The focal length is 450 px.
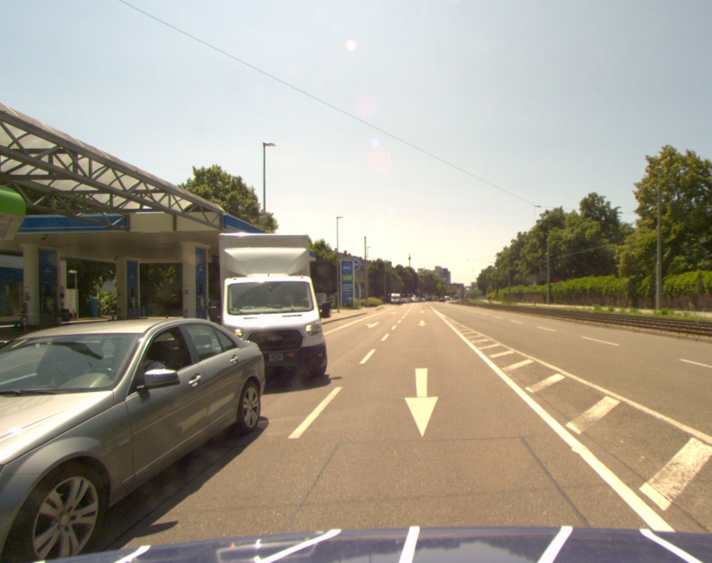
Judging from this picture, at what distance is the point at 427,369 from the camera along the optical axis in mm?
10264

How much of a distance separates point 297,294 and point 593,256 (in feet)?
201

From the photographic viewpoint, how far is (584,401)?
6.41 m

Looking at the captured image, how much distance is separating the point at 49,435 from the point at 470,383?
6.75m

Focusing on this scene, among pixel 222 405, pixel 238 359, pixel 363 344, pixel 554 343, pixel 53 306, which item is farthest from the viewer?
pixel 53 306

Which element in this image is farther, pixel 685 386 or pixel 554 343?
pixel 554 343

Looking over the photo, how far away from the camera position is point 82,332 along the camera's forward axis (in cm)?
2551

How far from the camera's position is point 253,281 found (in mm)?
10672

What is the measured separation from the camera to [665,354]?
11.0m

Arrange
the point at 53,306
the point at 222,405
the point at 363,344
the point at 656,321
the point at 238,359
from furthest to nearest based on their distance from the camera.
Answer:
the point at 53,306 > the point at 656,321 > the point at 363,344 > the point at 238,359 > the point at 222,405

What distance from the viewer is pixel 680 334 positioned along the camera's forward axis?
16417 mm

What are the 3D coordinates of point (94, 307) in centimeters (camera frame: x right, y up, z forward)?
(-2145, -231, 4107)

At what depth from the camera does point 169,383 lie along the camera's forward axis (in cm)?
460

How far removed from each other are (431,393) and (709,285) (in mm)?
32035

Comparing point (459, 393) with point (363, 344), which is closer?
point (459, 393)

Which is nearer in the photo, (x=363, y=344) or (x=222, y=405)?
(x=222, y=405)

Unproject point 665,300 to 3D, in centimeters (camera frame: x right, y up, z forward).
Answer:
(2667, -162, 3530)

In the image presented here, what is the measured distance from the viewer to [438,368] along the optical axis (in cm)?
1032

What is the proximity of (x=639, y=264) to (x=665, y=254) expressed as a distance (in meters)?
3.75

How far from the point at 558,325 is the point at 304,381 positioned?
56.9ft

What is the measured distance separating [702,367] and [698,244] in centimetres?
3359

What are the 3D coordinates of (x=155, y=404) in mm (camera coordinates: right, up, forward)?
(-1482, -945, 3628)

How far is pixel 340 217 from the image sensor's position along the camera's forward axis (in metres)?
49.0
